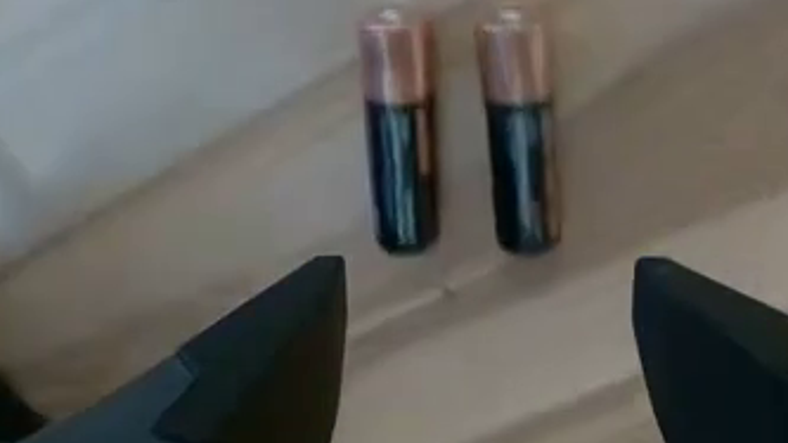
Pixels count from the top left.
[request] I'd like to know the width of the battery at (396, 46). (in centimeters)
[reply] 1.3
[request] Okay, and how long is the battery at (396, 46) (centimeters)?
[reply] 5.0
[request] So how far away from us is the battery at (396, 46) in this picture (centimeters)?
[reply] 14.6
